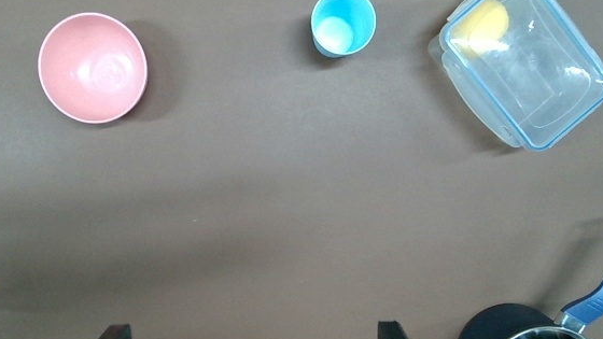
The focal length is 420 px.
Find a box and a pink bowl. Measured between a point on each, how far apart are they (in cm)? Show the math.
Box: at (524, 57), depth ~ 53.0 cm
Pink bowl: at (94, 67), depth ~ 55.4 cm
Difference across the image ~ 56.2 cm
Depth difference = 55.4 - 53.0 = 2.4 cm
Straight-line distance = sqrt(difference across the image**2 + depth difference**2) = sqrt(56.2**2 + 2.4**2) = 56.3 cm
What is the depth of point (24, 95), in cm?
56.6
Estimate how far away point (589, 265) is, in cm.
60.8
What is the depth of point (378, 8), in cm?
56.1
